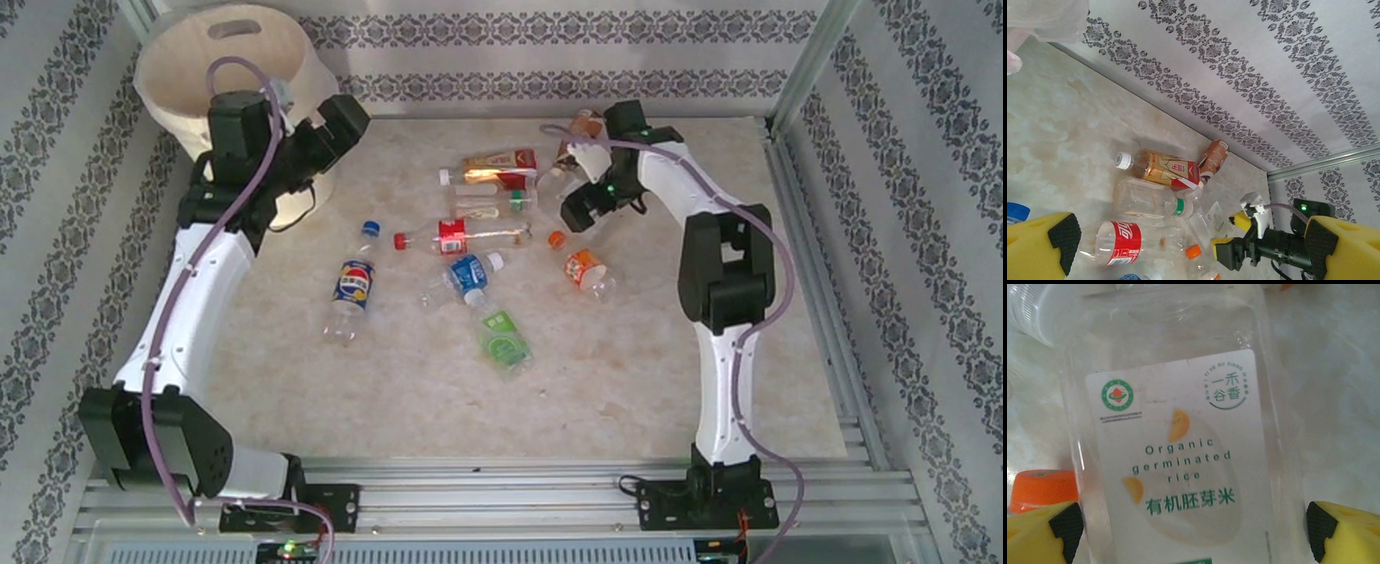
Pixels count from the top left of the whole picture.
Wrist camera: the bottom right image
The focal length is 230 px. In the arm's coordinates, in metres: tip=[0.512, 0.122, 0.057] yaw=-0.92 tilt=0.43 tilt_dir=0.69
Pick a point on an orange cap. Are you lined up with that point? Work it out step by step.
Orange cap: pixel (1043, 485)
Going straight down, the gripper lands at: (1195, 513)
Gap right in the picture ≈ -0.073 m
Gap up in the picture ≈ 0.008 m
Picture right, in the arm's axes = (cos(yaw), sin(yaw)) = (cos(-0.92), sin(-0.92)) = (0.606, -0.796)
Picture up, in the arm's axes = (-sin(yaw), cos(yaw)) = (0.796, 0.606)
Move = gap right × picture right + gap up × picture up = -0.073 × (0.606, -0.796) + 0.008 × (0.796, 0.606) = (-0.038, 0.063) m
Target = tip + move = (0.512, 0.122) + (-0.038, 0.063) = (0.474, 0.185) m
Distance to move = √((-0.038)² + 0.063²) = 0.074 m
Lined up (within 0.02 m)? 0.074 ≥ 0.02, so no
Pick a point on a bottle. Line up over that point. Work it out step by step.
Bottle: pixel (1176, 401)
Going straight down, the gripper lands at: (1195, 513)
Gap right in the picture ≈ -0.006 m
Gap up in the picture ≈ 0.045 m
Picture right, in the arm's axes = (cos(yaw), sin(yaw)) = (cos(-0.92), sin(-0.92)) = (0.606, -0.796)
Picture up, in the arm's axes = (-sin(yaw), cos(yaw)) = (0.796, 0.606)
Move = gap right × picture right + gap up × picture up = -0.006 × (0.606, -0.796) + 0.045 × (0.796, 0.606) = (0.032, 0.032) m
Target = tip + move = (0.512, 0.122) + (0.032, 0.032) = (0.544, 0.154) m
Distance to move = √(0.032² + 0.032²) = 0.045 m
Lined up before the move (within 0.02 m)? 0.045 ≥ 0.02, so no
